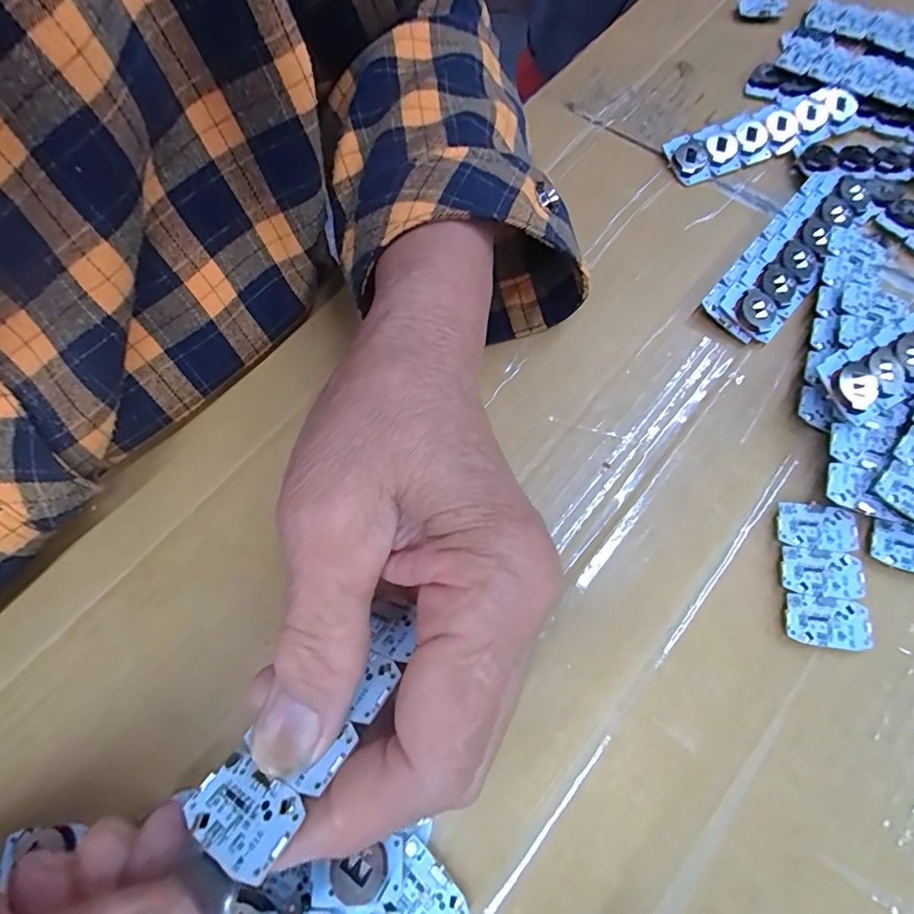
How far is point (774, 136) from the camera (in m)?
0.26
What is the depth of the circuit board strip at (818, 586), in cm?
19.1
